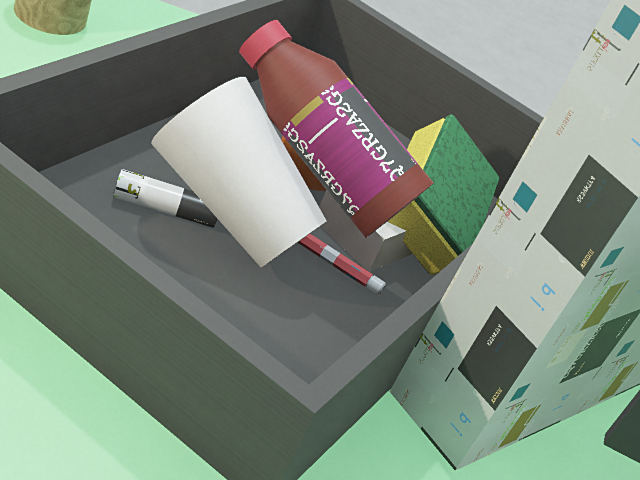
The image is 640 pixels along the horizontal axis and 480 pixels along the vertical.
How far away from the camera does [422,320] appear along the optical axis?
542 mm

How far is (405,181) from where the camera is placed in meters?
0.589

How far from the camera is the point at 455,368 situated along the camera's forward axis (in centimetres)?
54.7

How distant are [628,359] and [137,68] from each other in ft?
1.158

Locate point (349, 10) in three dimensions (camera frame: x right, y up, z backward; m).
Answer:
(0.023, 0.179, -0.799)

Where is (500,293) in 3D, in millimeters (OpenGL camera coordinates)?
(90, -27, -514)

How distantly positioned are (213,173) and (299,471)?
181 mm

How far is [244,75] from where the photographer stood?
0.780 meters

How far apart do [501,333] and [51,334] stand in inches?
9.20

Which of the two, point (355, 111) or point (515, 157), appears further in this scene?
point (515, 157)

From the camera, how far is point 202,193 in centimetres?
60.3

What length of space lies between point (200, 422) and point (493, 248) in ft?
0.553

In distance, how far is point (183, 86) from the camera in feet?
2.341

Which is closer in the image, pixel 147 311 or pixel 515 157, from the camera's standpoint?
pixel 147 311

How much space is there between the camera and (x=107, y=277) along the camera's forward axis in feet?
1.635

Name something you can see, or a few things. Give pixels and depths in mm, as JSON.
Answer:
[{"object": "cup", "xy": [241, 170], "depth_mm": 588}, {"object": "bottle", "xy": [334, 129], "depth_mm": 589}]

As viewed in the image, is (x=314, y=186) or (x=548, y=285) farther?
(x=314, y=186)

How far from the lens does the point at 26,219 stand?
0.516 meters
